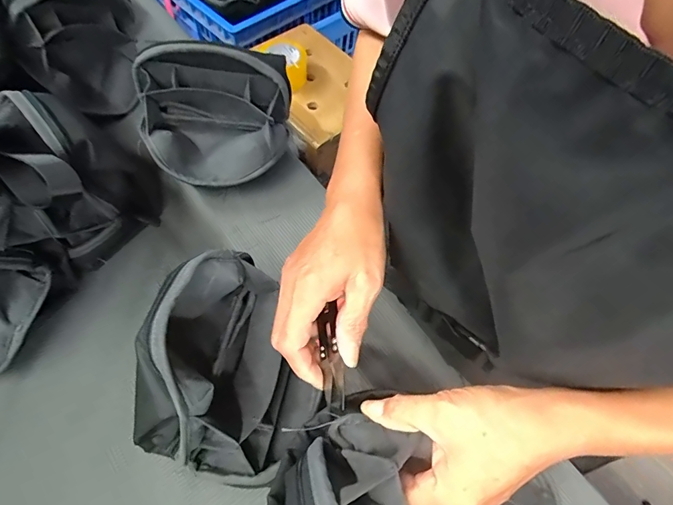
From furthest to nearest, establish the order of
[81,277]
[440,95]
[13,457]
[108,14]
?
[108,14], [81,277], [13,457], [440,95]

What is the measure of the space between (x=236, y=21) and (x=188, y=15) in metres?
0.30

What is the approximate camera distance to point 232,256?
0.33 metres

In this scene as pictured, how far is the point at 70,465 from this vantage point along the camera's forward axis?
355 mm

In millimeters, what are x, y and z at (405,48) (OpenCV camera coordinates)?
(34, -102, 202)

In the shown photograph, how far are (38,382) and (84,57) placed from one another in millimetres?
394

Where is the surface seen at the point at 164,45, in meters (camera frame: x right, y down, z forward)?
(-0.182, -0.219, 0.416)

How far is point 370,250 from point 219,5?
1116mm

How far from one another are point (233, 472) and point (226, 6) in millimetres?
1167

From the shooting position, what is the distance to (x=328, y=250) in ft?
0.83

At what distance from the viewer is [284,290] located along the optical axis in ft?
0.87

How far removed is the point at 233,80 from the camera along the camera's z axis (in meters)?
0.44

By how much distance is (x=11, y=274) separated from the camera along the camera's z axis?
0.33 meters

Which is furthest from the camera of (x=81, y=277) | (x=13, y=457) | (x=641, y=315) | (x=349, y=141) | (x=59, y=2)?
(x=59, y=2)

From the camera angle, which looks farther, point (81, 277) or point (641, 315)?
point (81, 277)

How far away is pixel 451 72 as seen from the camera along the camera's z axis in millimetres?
187

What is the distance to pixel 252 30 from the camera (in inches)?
44.58

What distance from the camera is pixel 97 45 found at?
1.651 feet

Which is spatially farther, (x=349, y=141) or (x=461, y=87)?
(x=349, y=141)

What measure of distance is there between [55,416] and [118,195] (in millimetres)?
215

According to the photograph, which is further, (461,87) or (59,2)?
(59,2)

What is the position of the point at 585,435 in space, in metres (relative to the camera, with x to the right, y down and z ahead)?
(0.127, 0.093, 0.211)

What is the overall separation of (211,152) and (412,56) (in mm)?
328
